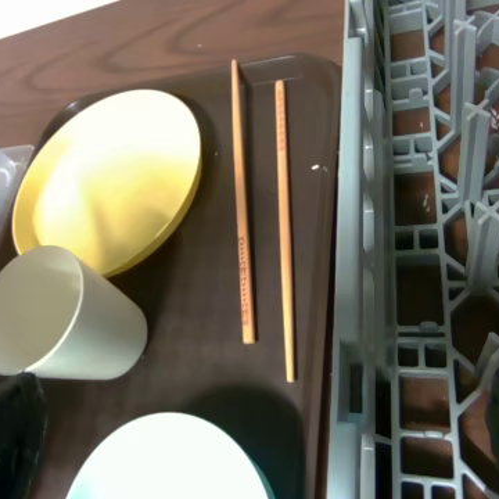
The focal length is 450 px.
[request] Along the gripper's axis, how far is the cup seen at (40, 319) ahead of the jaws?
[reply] 15.8 cm
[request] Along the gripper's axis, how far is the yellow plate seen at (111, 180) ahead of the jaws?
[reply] 31.1 cm
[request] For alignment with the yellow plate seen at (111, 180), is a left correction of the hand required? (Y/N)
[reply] Y
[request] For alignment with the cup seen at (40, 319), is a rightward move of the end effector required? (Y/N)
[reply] N
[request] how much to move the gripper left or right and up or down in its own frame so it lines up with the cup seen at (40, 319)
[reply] left by 13.3 cm; down by 8.3 cm
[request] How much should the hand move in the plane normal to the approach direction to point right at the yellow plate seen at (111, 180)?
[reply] left by 13.0 cm; down by 4.0 cm
